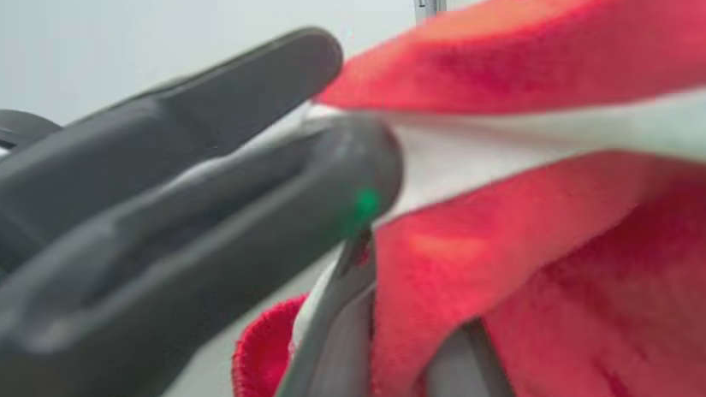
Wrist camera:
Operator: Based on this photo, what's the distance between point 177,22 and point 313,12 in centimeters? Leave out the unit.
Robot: 23.3
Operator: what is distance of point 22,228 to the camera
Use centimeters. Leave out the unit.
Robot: 8.3
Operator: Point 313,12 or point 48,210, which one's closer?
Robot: point 48,210
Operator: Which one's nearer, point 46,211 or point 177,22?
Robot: point 46,211
